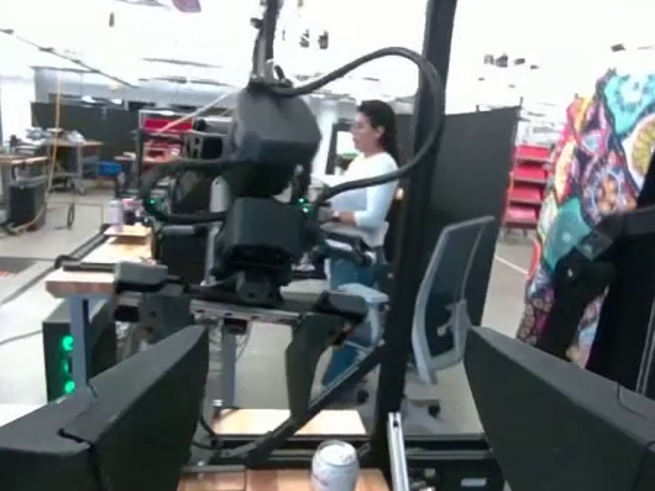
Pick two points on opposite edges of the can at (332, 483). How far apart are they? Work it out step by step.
Actual size ≈ 6.4 cm
Edges: (310, 482), (355, 485)
Size in the image = sqrt((355 - 310)^2 + (485 - 482)^2) = 45 px
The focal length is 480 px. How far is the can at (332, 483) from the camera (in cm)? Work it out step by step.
Depth = focal length * actual size / size in the image = 480 * 6.4 / 45 = 68.3 cm
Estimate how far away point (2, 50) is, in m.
4.936
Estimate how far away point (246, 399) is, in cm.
258.6
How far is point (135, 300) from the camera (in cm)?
31.3
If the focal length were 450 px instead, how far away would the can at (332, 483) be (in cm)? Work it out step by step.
Depth = focal length * actual size / size in the image = 450 * 6.4 / 45 = 64.0 cm
